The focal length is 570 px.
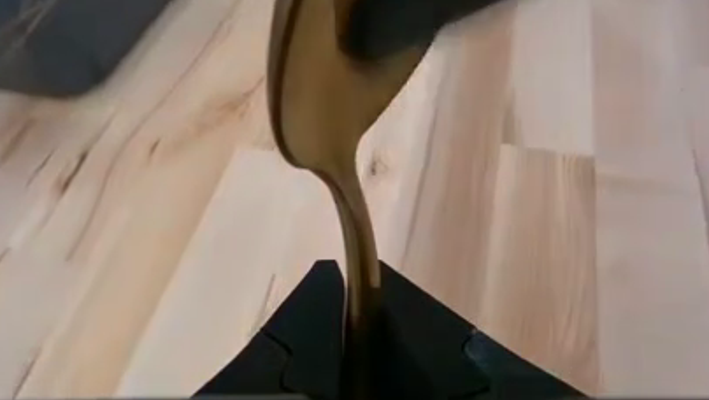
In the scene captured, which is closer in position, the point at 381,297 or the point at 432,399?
the point at 432,399

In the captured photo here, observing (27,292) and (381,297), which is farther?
(27,292)

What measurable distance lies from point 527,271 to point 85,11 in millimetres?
259

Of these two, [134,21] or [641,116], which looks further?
[134,21]

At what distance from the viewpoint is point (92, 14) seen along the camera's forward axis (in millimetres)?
298

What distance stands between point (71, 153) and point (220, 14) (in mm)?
139

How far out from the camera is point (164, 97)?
319mm

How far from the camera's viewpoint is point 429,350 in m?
0.071

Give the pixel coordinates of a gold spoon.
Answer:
(334, 76)

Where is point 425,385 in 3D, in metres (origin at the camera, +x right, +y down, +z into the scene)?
(0.008, 0.021, 0.066)

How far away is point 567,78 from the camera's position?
0.318m

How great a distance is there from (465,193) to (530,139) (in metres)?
0.049

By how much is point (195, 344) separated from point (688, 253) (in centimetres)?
20.5

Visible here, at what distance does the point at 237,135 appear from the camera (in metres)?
0.298

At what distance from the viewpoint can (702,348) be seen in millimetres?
221

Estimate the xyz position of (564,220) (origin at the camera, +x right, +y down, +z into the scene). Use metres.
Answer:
(0.091, 0.009, 0.259)

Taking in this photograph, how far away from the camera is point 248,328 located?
22.9 cm

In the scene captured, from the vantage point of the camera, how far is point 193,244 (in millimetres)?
255
